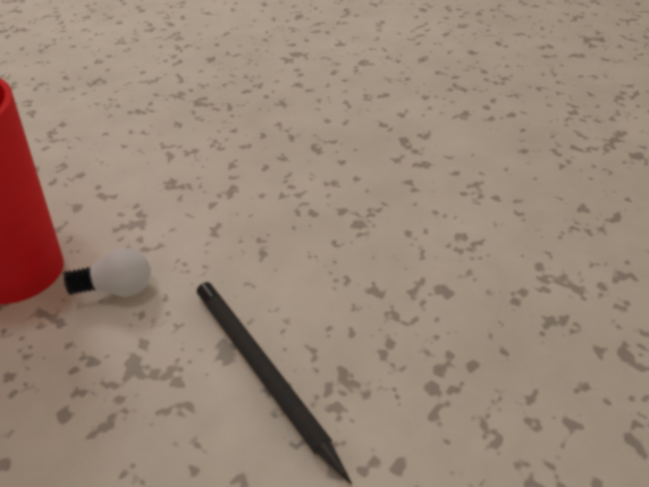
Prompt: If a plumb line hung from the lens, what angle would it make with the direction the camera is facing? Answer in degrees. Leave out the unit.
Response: 47

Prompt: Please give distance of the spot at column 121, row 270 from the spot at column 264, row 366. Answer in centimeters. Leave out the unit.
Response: 9.4

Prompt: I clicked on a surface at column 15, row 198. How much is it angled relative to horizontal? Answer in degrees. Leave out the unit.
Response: 84

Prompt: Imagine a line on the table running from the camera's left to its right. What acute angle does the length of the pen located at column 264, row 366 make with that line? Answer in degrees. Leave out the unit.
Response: 55

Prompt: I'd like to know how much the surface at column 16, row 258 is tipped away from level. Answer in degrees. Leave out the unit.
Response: 84

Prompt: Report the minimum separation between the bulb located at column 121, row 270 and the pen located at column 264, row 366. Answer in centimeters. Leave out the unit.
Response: 2.7

